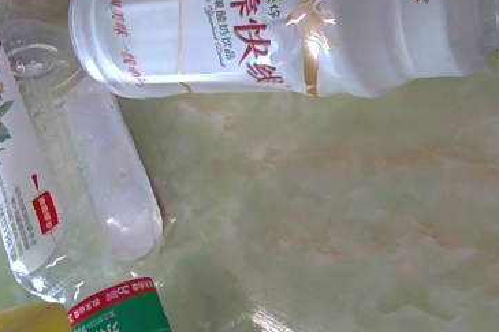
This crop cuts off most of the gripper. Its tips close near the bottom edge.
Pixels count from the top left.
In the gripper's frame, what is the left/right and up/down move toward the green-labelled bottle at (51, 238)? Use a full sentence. The in-plane displacement from the gripper axis to the green-labelled bottle at (51, 238) amounts to 0.115 m left and 0.073 m down.
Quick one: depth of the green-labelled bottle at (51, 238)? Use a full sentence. From where the picture was taken, the green-labelled bottle at (51, 238) is about 0.230 m away.
